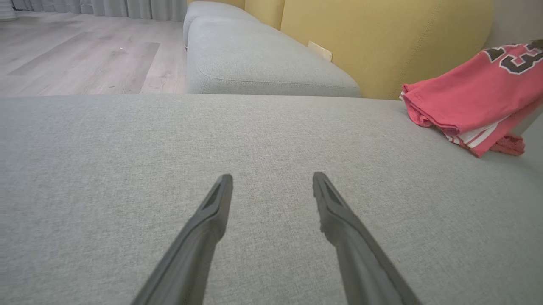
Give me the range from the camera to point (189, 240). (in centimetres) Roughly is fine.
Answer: 7 cm.
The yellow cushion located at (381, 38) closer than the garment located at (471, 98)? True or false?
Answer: False.
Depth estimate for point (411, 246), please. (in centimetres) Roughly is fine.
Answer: 18 cm.
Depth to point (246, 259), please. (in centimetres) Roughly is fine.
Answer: 15 cm.
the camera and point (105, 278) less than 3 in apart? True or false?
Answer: False.
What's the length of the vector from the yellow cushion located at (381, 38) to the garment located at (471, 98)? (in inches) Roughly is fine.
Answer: 17 in.
